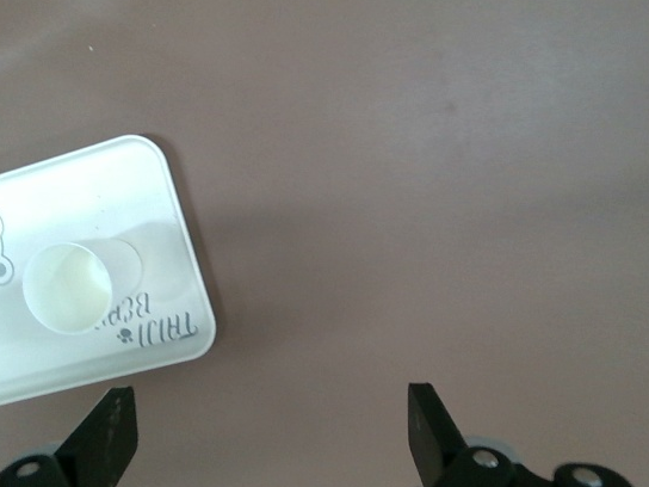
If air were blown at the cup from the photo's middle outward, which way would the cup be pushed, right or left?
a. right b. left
b
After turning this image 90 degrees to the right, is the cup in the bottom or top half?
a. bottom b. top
b
